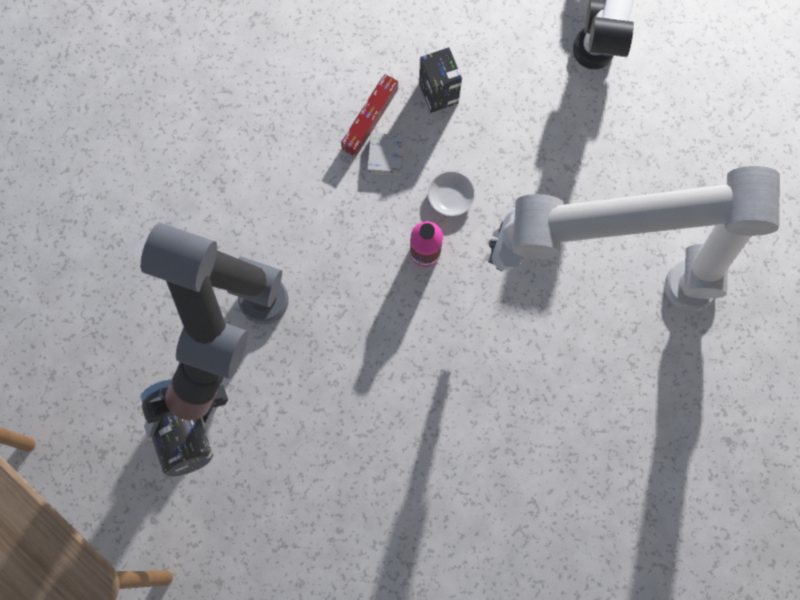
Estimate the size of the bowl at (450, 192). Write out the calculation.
Actual size ≈ 9.6 cm
Opposite edges: (431, 183), (472, 203)
Size in pixels = √((472 − 431)² + (203 − 183)²) = 46 px
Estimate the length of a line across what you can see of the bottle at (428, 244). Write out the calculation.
Actual size ≈ 6.1 cm
Opposite edges: (410, 244), (441, 244)
Size in pixels = 441 − 410 = 31 px
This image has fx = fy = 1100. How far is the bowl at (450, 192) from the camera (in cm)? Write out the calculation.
Depth = focal length × actual size ÷ size in pixels = 1100 × 9.6 ÷ 46 = 229.6 cm
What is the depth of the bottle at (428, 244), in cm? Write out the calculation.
Depth = focal length × actual size ÷ size in pixels = 1100 × 6.1 ÷ 31 = 216.5 cm
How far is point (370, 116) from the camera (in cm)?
228.5
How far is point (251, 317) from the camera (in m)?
2.195
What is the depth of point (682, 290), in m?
2.212
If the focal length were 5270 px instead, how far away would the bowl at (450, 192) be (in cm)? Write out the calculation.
Depth = focal length × actual size ÷ size in pixels = 5270 × 9.6 ÷ 46 = 1099.8 cm
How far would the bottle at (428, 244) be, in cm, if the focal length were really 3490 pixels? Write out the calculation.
Depth = focal length × actual size ÷ size in pixels = 3490 × 6.1 ÷ 31 = 686.7 cm
